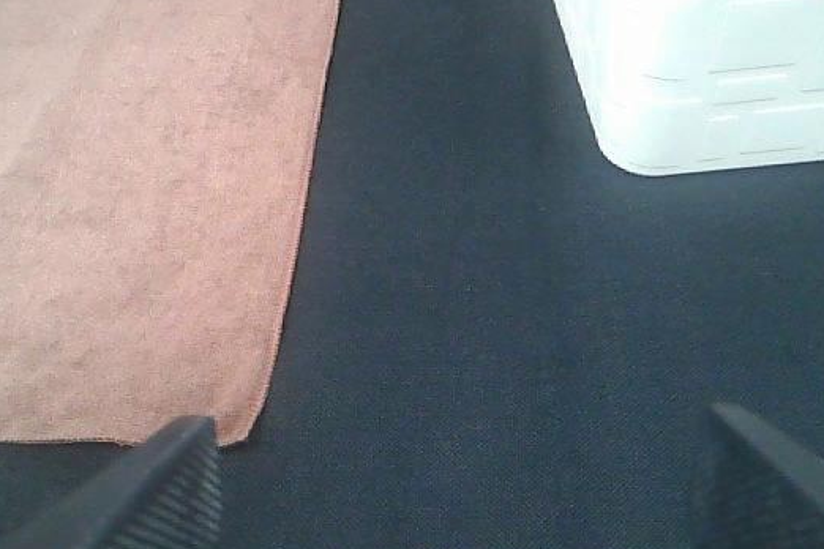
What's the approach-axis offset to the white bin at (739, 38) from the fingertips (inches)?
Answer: Approximately 9.8 in.
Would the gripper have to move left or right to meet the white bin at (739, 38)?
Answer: Right.
